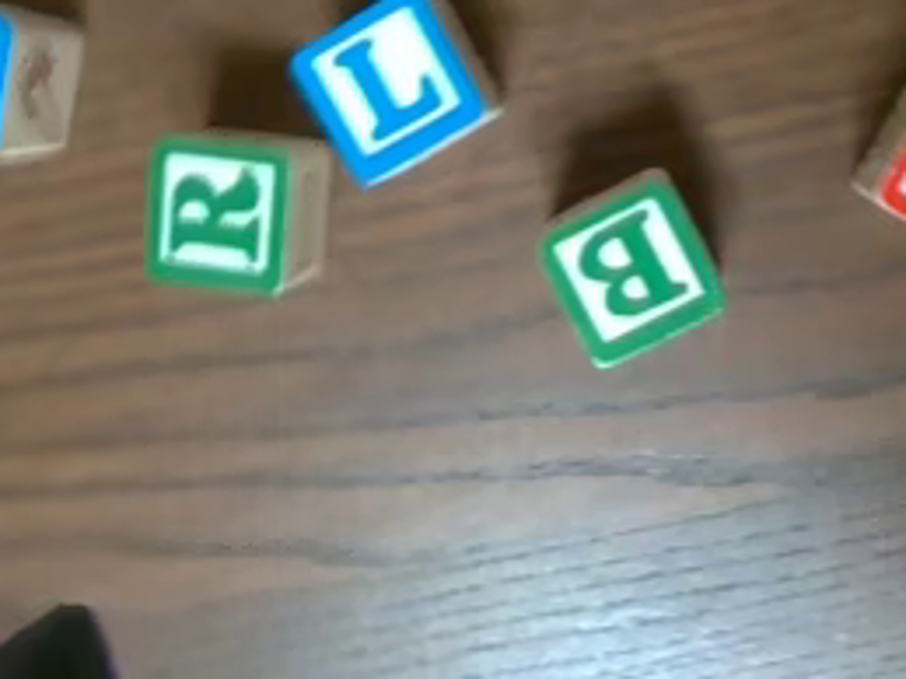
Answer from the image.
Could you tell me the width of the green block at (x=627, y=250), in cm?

about 3.0 centimeters

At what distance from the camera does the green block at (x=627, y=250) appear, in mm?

about 229 millimeters

